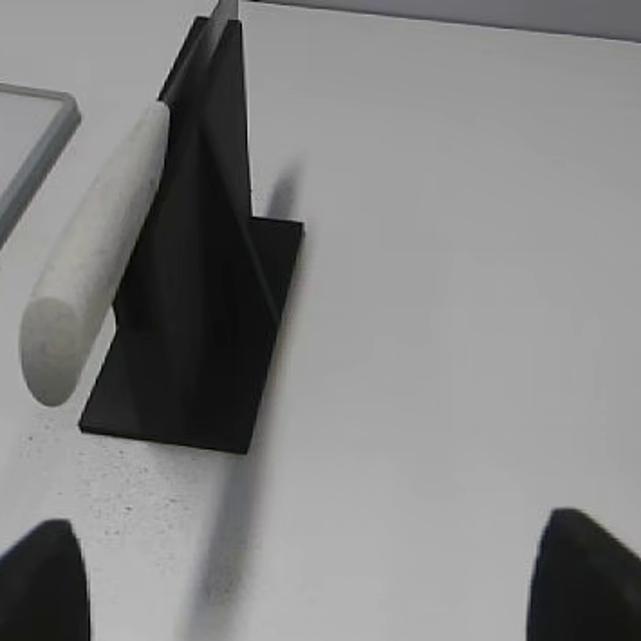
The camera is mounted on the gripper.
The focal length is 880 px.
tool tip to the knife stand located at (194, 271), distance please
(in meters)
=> 0.27 meters
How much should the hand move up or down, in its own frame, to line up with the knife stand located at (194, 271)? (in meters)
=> down 0.03 meters
